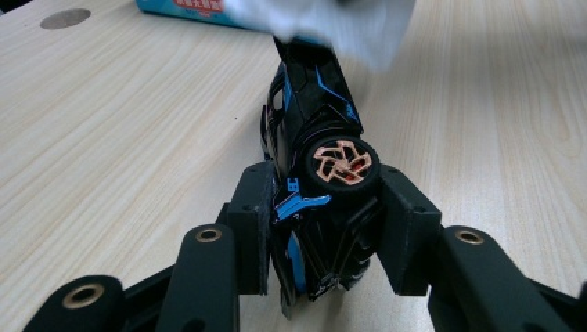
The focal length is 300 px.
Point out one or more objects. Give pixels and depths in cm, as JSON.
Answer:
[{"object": "toy car", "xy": [314, 115], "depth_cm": 9.3}, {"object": "white wipe", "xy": [326, 24], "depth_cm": 11.7}]

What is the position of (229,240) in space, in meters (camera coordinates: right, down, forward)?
(-0.014, 0.016, 0.066)

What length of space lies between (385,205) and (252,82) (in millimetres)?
171

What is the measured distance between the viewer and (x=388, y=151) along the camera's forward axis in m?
0.17

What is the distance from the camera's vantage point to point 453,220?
0.475 feet

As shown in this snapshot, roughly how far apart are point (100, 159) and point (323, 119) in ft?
0.52

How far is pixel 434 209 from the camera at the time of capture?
71 millimetres

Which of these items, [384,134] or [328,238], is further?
[384,134]

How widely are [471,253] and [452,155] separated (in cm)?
12.3

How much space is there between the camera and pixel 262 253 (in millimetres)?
75

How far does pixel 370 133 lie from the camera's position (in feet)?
0.61

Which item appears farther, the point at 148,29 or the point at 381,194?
the point at 148,29

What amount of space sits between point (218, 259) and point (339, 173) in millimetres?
38

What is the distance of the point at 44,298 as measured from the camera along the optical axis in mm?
131

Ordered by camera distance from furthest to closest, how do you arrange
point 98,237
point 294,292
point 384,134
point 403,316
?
point 384,134 → point 98,237 → point 403,316 → point 294,292

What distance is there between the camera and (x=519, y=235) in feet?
0.45

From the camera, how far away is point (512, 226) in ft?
0.46

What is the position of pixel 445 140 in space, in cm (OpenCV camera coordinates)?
(9.0, -1.5, 17.8)
